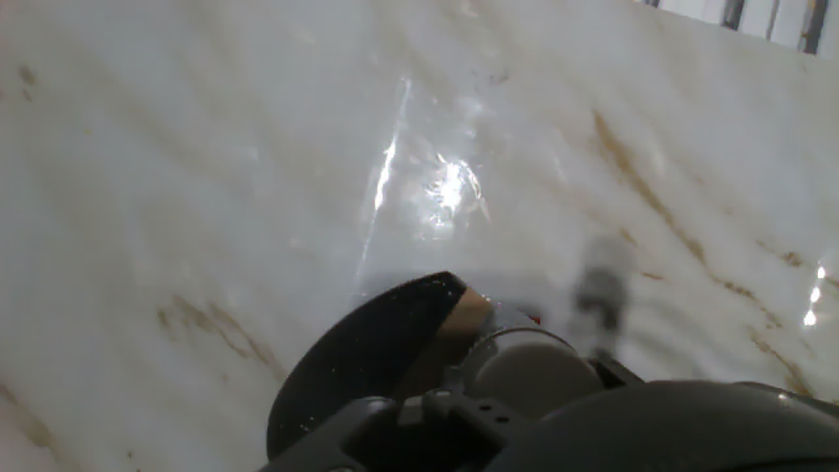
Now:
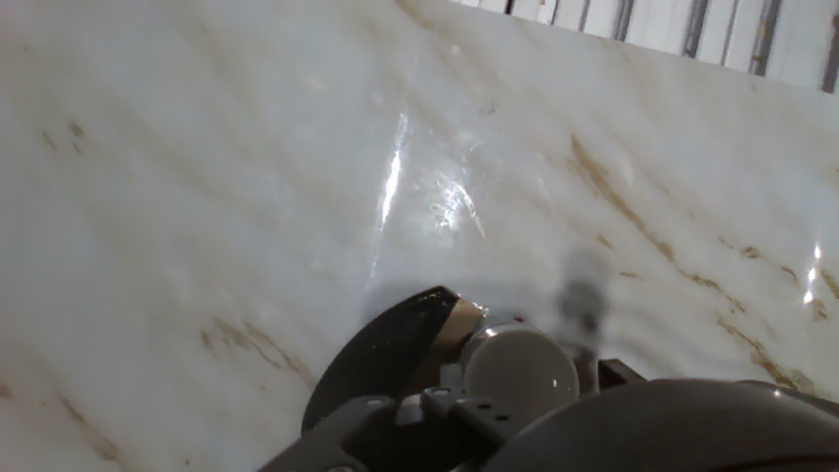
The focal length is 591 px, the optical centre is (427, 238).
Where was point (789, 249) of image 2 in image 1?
out of view
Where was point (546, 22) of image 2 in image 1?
out of view
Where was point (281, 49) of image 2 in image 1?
out of view
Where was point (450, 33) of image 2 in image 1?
out of view
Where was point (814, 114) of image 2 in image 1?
out of view
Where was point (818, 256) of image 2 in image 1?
out of view
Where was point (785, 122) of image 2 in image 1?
out of view
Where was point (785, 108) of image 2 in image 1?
out of view
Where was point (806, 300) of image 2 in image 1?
out of view
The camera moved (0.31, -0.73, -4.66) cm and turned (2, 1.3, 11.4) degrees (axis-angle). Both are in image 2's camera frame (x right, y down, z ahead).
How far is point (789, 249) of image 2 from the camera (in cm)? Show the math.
Match in image 1: out of view, so can't triangulate
Depth ≈ 36.4 cm
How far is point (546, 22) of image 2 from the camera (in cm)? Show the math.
Match in image 1: out of view, so can't triangulate
Depth ≈ 36.2 cm
